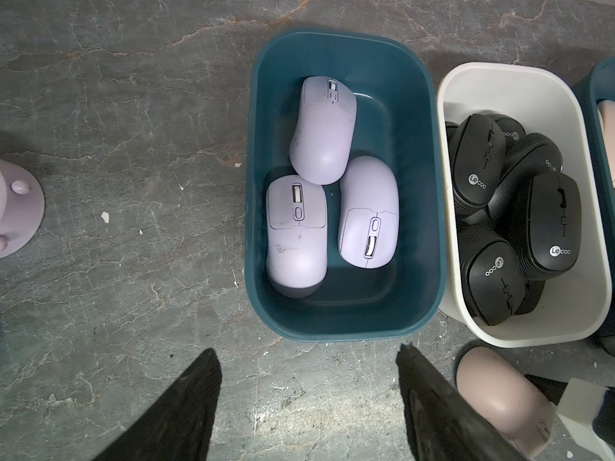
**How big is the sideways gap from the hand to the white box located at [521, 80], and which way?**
0.219 meters to the right

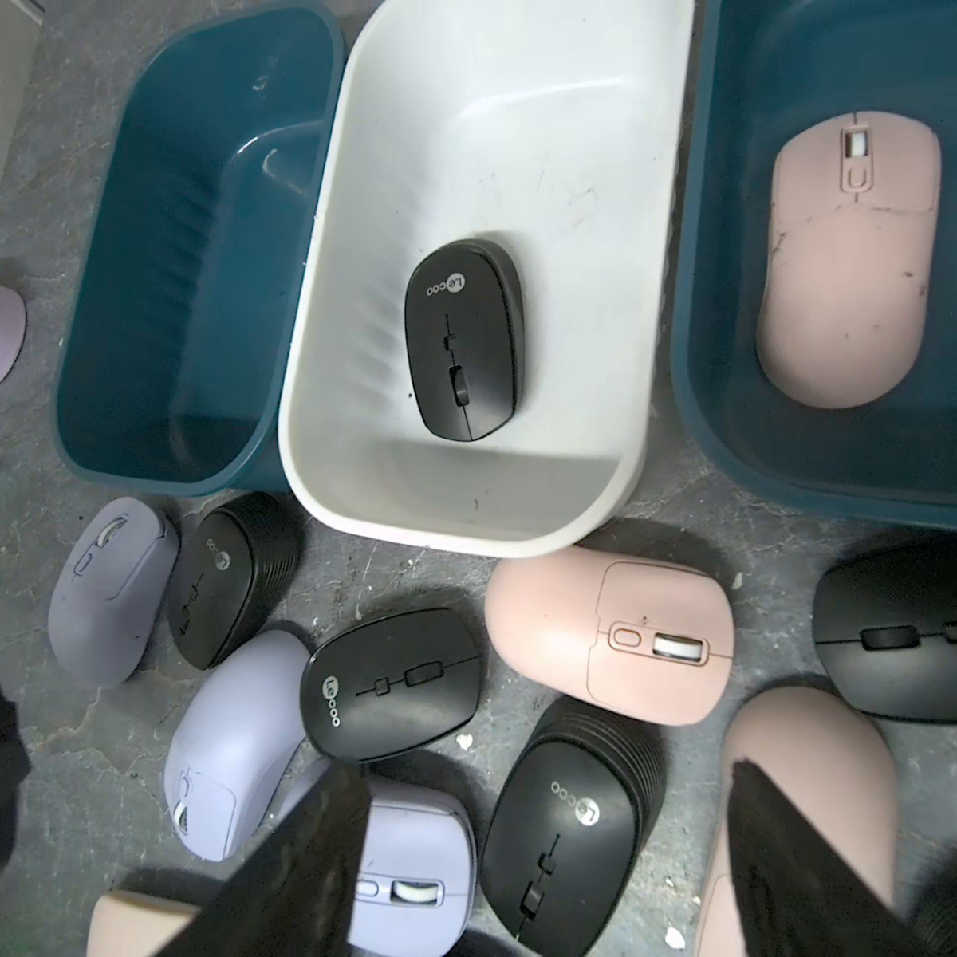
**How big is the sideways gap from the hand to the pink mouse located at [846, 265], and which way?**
0.104 meters to the right

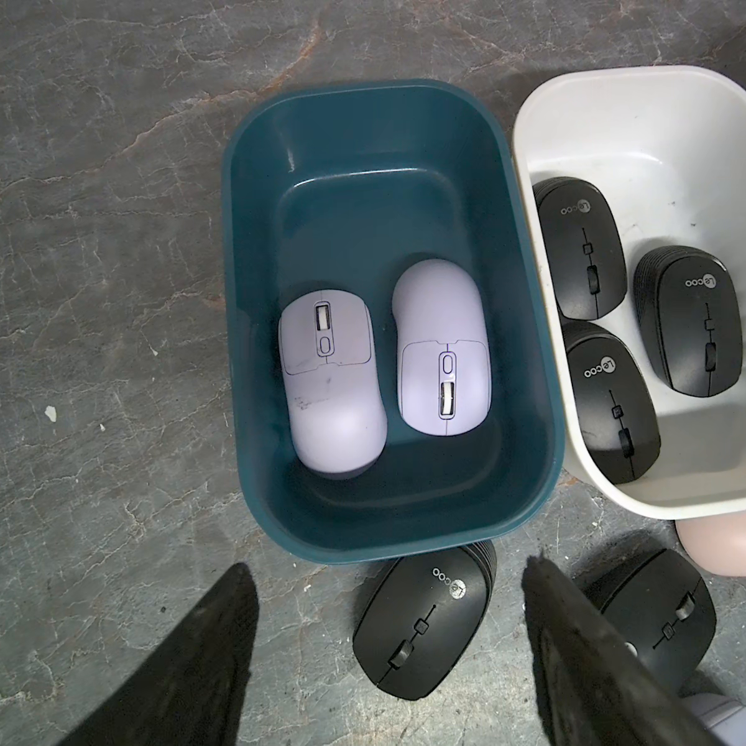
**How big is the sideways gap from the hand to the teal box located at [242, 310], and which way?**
0.081 meters to the left

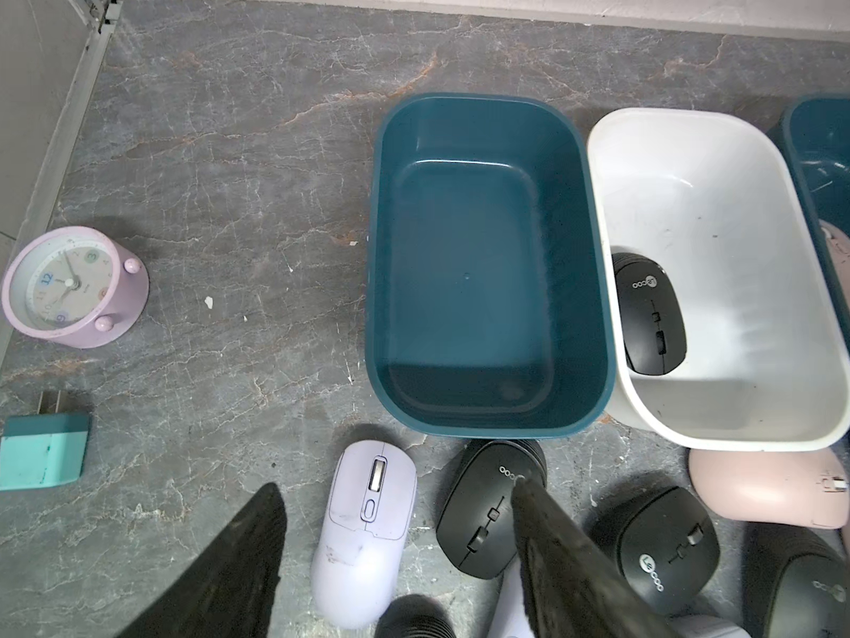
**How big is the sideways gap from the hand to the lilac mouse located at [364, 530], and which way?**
0.022 meters to the left

